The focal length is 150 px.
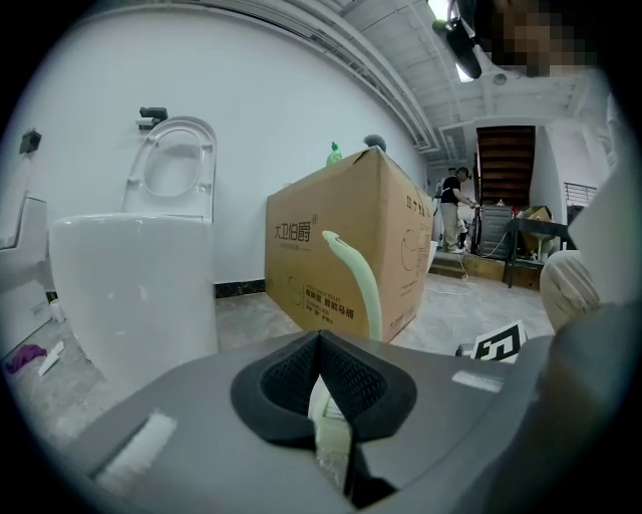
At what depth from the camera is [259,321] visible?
2.140 feet

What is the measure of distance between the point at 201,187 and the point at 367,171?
2.011 ft

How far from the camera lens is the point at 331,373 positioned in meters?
0.085

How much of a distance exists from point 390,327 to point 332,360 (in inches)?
18.29

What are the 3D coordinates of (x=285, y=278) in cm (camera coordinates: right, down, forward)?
(-17.1, 11.0, 73.1)

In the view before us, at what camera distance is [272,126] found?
2.829 feet

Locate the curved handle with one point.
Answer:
(367, 282)

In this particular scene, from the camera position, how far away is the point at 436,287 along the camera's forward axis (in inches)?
50.81

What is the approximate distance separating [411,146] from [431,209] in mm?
2990

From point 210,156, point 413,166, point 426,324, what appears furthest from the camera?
point 413,166

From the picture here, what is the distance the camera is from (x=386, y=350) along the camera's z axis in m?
0.072

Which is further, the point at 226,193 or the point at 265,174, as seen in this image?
the point at 265,174

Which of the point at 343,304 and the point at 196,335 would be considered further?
the point at 343,304

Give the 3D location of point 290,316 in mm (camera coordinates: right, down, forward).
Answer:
(-147, 299, 713)

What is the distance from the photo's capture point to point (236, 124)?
717 mm

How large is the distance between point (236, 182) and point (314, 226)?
2.186ft

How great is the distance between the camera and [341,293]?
17.19 inches

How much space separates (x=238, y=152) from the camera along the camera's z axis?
2.530 feet
